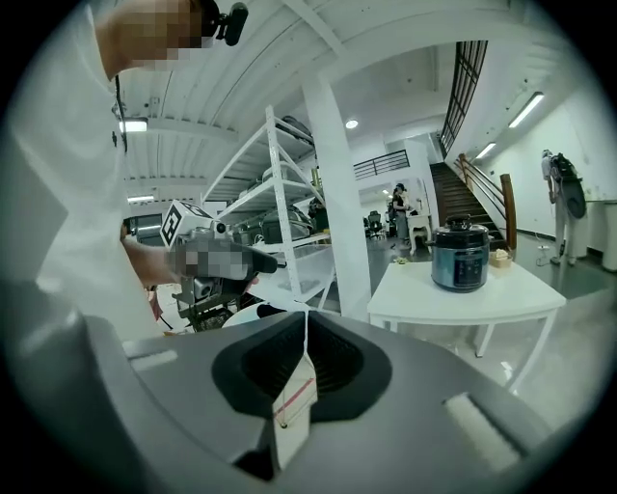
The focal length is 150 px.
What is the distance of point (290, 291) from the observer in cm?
116.2

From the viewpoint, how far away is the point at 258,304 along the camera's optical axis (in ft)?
2.793

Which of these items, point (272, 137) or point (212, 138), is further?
point (212, 138)

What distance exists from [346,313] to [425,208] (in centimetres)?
284.1

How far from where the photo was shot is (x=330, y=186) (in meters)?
1.138

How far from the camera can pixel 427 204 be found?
243.4 cm

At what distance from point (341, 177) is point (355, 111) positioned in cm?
559.7

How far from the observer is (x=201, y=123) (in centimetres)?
147.7

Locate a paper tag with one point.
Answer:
(289,405)

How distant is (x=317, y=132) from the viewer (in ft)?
3.619

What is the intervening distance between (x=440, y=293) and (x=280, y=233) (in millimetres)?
1030

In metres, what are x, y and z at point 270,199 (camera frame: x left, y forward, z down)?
(0.368, 1.319, -0.404)

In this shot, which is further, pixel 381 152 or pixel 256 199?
pixel 381 152

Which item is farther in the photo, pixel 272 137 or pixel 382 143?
pixel 382 143

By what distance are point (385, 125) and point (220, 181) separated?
7099 millimetres

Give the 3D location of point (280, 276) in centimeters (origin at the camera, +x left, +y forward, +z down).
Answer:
(25.3, 122.1, 29.4)

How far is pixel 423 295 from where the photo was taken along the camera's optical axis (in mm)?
494

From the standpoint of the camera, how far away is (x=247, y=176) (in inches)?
62.90
